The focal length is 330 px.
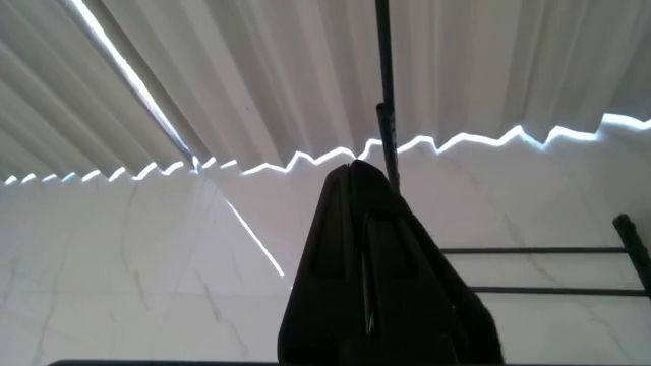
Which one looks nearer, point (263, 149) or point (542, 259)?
point (542, 259)

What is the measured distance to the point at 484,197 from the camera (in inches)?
51.74

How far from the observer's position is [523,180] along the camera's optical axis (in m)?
1.32

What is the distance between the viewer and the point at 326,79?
51.12 inches

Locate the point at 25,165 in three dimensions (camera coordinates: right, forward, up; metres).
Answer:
(-1.652, 1.832, 0.116)

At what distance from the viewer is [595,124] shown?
1355mm

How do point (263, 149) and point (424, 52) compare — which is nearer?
point (424, 52)

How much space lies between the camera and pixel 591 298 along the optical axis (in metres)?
1.02

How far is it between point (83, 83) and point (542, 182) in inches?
75.43

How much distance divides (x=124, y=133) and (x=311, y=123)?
0.93 m

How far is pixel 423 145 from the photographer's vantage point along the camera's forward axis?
1538 mm

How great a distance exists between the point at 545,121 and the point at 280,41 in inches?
43.29

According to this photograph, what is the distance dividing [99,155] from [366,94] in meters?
1.43

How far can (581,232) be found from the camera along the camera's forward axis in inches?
45.45

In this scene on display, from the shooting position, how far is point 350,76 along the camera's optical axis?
1.29m

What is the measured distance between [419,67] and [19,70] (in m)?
1.60

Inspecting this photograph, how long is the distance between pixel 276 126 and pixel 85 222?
1096mm

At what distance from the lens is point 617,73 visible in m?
1.19

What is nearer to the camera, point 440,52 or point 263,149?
point 440,52

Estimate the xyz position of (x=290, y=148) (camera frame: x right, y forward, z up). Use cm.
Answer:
(-16.3, 161.9, 17.9)

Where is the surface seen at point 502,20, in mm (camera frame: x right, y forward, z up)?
(580, 1074, 537)
